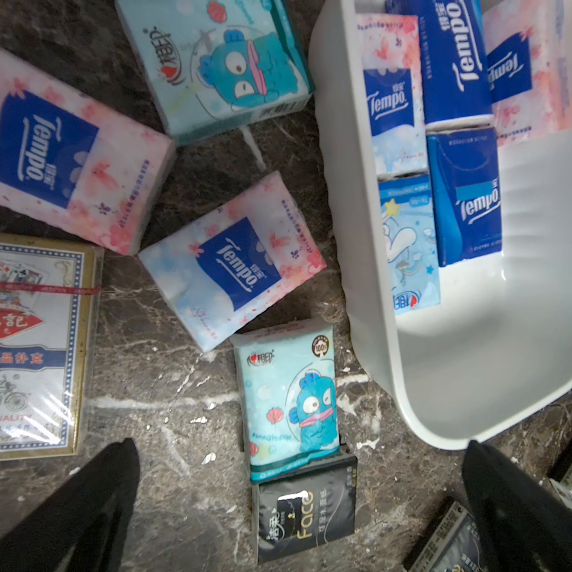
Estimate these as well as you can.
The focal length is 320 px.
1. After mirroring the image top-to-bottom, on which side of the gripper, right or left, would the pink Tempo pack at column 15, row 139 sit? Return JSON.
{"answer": "left"}
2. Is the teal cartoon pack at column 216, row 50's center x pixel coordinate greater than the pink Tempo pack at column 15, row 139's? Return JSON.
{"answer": "yes"}
